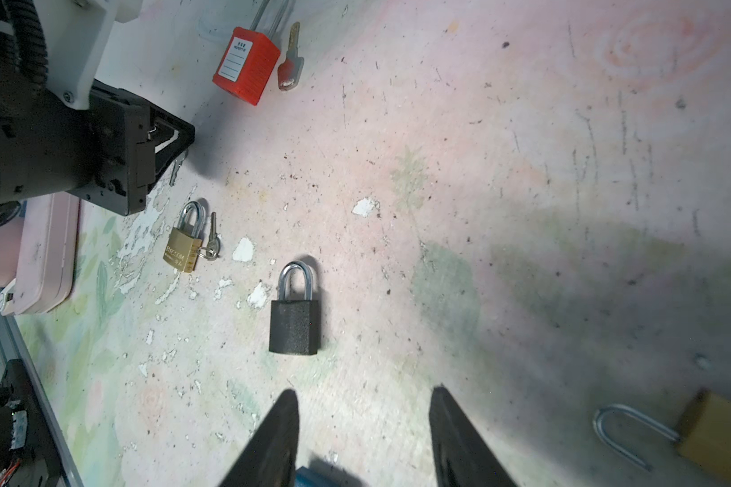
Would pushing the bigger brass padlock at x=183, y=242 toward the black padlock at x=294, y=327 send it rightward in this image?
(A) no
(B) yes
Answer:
B
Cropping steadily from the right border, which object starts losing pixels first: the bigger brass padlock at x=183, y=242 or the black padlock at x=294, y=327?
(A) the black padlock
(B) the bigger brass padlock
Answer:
A
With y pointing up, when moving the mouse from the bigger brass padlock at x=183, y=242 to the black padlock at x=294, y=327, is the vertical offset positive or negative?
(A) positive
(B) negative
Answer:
B
